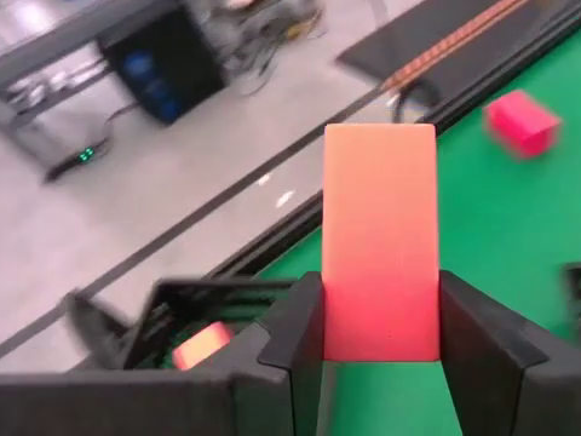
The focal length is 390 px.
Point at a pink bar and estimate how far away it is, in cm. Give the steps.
Location: (381, 244)
Edges: (380, 124), (380, 360)
Apparent span = 360 - 124 = 236 px
True span ≈ 6.0 cm
Distance = focal length * true span / apparent span = 390 * 6.0 / 236 = 9.9 cm
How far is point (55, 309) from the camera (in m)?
1.543
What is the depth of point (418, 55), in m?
2.021
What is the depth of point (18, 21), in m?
2.133
